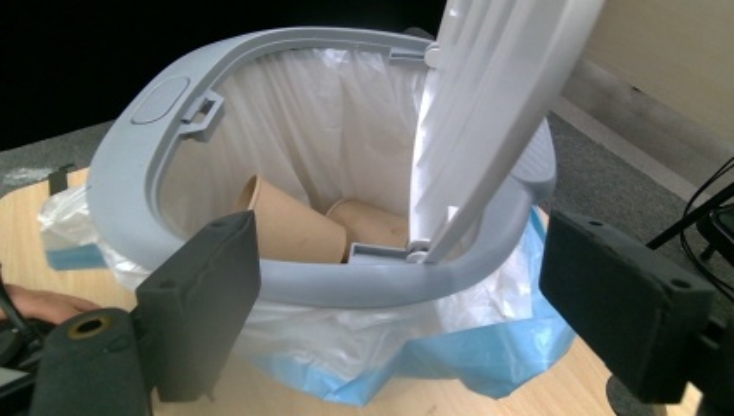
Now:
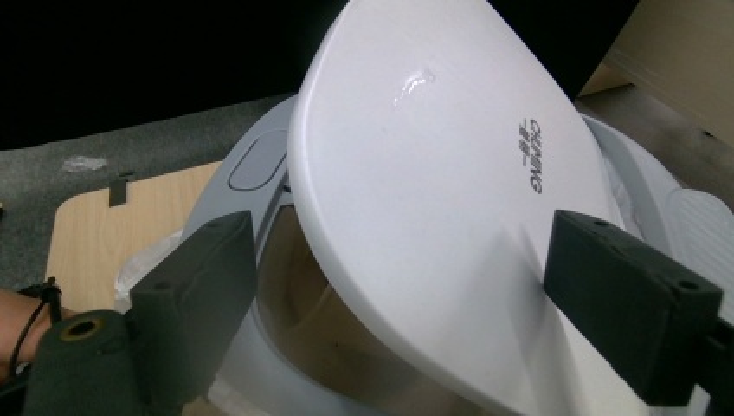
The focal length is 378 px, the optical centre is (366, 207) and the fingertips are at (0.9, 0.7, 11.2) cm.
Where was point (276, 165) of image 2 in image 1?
[175, 98]
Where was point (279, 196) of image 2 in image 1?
[177, 127]
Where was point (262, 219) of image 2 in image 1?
[157, 146]
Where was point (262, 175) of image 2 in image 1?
[162, 109]
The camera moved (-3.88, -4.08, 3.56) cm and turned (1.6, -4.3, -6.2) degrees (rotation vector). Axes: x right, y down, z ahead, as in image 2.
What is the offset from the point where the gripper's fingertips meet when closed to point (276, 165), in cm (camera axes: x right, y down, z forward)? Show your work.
Same point in image 1: (175, 98)
Lens distortion: small
Without the rotation = (175, 98) rotated by (-1.6, 4.3, 6.2) degrees = (222, 95)
Shift in y = 95 − 165 = -70 px
Pixels from centre = 95 − 207 = -112 px
Depth = (focal length × move down − pixels from centre × move ahead) ÷ shift = (378 × (-4.08) − (-112) × 3.56) ÷ (-70) = (-1542.24 − (-398.72)) ÷ (-70) = -1143.52 ÷ (-70) = 16.3 cm
Right of the camera = (x − centre x) × depth ÷ focal length = (276 − 366) × 16.3 ÷ 378 = -3.9 cm
Down from the camera = (y − centre y) × depth ÷ focal length = (165 − 207) × 16.3 ÷ 378 = -1.8 cm
Offset = (right, down, depth) − fingertips = (-3.9, -1.8, 16.3) − (0.9, 0.7, 11.2) = (-4.8, -2.5, 5.1) cm
Between the fingers? no
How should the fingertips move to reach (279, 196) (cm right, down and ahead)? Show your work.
Same point in image 1: (177, 127)
Lens distortion: small
Without the rotation = (177, 127) rotated by (-1.6, 4.3, 6.2) degrees = (221, 123)
Shift in y = 123 − 196 = -73 px
Pixels from centre = 123 − 207 = -84 px
Depth = (focal length × move down − pixels from centre × move ahead) ÷ shift = (378 × (-4.08) − (-84) × 3.56) ÷ (-73) = (-1542.24 − (-299.04)) ÷ (-73) = -1243.2 ÷ (-73) = 17.0 cm
Right of the camera = (x − centre x) × depth ÷ focal length = (279 − 366) × 17.0 ÷ 378 = -3.9 cm
Down from the camera = (y − centre y) × depth ÷ focal length = (196 − 207) × 17.0 ÷ 378 = -0.5 cm
Offset = (right, down, depth) − fingertips = (-3.9, -0.5, 17.0) − (0.9, 0.7, 11.2) = (-4.8, -1.2, 5.8) cm
Between the fingers? no
